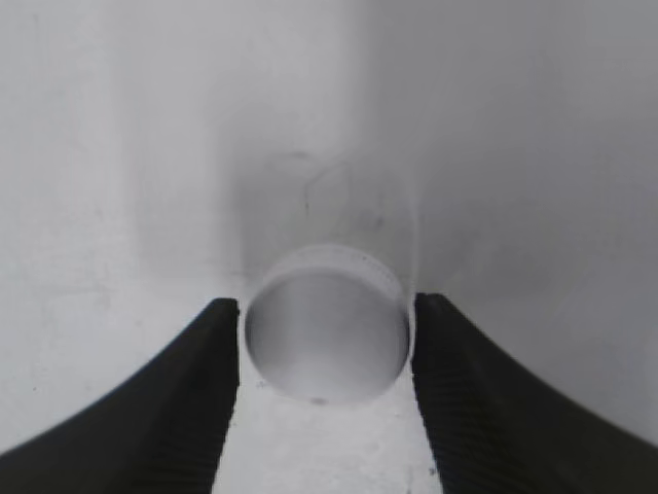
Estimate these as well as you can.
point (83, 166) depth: 137 mm
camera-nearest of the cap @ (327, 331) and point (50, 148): the cap @ (327, 331)
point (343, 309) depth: 113 mm
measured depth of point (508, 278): 125 mm
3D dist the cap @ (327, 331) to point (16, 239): 97 mm
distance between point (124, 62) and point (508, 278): 110 mm
